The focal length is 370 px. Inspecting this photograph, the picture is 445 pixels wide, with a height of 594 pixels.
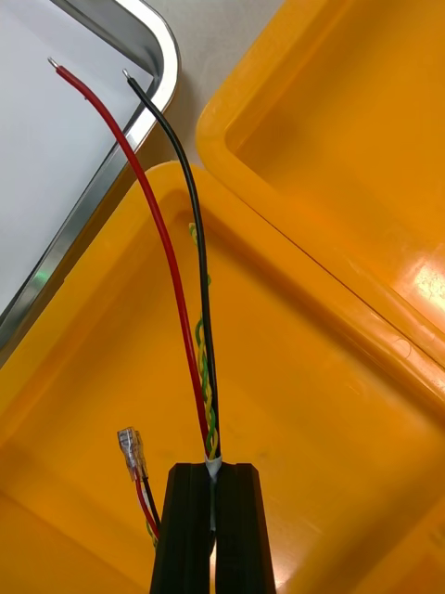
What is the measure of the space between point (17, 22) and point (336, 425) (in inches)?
14.29

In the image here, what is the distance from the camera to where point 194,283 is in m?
0.27

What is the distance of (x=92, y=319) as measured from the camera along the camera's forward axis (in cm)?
26.8

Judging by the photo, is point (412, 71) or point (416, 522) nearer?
point (412, 71)

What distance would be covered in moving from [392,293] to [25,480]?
30.3cm

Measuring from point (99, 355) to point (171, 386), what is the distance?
59 mm

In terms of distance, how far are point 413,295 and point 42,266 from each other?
0.27 m

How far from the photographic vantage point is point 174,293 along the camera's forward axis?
0.27 metres

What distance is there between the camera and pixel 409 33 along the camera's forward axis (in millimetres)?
241

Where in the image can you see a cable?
(209, 408)

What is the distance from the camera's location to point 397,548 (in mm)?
296

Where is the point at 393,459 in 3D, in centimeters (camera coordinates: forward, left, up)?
(28.7, -14.2, -12.9)

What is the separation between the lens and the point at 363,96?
247mm

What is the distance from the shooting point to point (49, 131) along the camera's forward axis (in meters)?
0.25

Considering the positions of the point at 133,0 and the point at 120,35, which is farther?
the point at 120,35

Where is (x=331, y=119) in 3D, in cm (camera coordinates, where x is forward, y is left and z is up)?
(24.9, -8.0, 12.2)

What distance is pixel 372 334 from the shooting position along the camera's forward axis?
205 mm

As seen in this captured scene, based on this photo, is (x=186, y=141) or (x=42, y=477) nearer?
(x=186, y=141)
